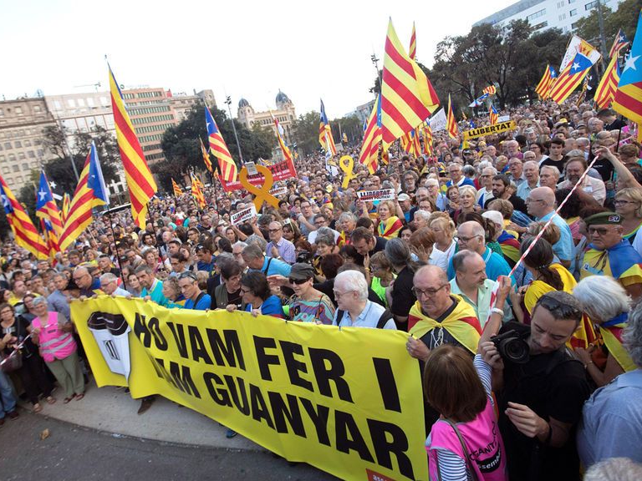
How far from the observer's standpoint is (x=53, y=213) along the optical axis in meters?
10.9

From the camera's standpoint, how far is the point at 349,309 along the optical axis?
3.39 m

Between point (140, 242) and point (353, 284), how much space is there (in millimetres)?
11710

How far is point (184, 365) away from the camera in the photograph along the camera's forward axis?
469 cm

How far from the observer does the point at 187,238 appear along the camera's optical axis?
10215 mm

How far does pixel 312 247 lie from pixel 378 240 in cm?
132

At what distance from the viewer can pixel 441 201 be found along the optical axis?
8.32 metres

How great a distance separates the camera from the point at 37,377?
629cm

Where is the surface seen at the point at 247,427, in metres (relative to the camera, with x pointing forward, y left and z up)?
(4.23, 0.75, -1.89)

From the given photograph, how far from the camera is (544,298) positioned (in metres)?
2.25

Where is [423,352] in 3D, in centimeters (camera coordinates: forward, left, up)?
(270, -63, -70)

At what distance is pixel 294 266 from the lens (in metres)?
3.92

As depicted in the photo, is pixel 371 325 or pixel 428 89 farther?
pixel 428 89

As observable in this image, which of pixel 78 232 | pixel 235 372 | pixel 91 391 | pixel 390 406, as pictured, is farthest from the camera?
pixel 78 232

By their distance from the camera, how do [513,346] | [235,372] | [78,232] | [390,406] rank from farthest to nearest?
[78,232]
[235,372]
[390,406]
[513,346]

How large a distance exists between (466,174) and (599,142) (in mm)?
2465

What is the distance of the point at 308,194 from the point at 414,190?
4953mm

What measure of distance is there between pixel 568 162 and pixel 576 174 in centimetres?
21

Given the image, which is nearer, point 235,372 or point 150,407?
point 235,372

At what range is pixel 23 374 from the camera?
6.16 meters

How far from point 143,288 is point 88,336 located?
1.03 metres

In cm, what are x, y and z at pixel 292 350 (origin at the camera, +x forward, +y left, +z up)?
(355, 24, -92)

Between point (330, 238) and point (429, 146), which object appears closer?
point (330, 238)
